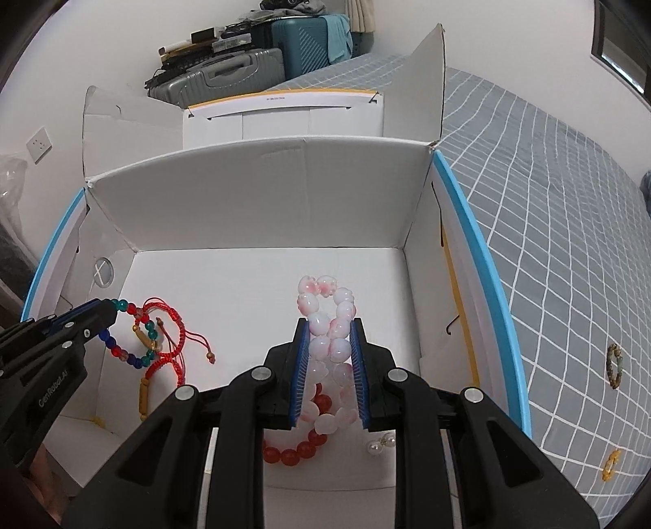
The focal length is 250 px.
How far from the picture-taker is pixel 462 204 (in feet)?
0.40

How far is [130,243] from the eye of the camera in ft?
0.77

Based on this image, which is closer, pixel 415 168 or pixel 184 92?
pixel 415 168

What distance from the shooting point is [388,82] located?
64.7cm

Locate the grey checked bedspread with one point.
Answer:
(569,243)

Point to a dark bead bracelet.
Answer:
(614, 364)

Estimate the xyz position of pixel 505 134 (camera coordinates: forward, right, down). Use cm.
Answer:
(49.7, 47.2, -35.7)

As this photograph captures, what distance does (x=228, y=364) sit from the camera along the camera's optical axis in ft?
0.60

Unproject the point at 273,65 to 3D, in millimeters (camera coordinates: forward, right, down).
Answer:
(638, -202, -681)

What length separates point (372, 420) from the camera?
61 millimetres

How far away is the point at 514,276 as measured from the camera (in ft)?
0.76

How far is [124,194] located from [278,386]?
0.24 metres

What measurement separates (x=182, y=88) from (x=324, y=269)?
0.67 m

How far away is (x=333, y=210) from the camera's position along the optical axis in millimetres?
209

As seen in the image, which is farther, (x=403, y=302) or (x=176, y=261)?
(x=176, y=261)

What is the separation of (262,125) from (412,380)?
0.40 m

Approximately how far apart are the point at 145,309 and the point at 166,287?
3.5 centimetres

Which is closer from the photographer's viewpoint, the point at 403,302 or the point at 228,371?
the point at 228,371

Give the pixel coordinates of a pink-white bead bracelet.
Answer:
(326,325)

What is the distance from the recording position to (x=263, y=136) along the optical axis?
35.0cm
